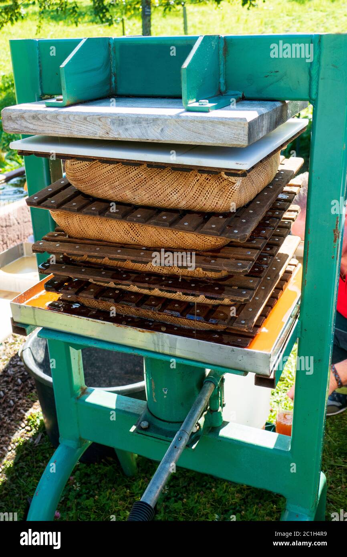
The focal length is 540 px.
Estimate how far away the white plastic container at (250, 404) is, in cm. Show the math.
Edges: (248, 373), (249, 426)
Real size ≈ 29.6 cm
Apparent size = √((249 - 248)² + (426 - 373)²) = 53 px
Distance from the camera = focal length · real size / apparent size = 540 · 29.6 / 53 = 301.6 cm
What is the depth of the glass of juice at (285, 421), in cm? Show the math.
Edges: (286, 410), (284, 435)
Real size ≈ 14.3 cm
Apparent size = √((286 - 284)² + (435 - 410)²) = 25 px
Distance from the camera = focal length · real size / apparent size = 540 · 14.3 / 25 = 308.9 cm
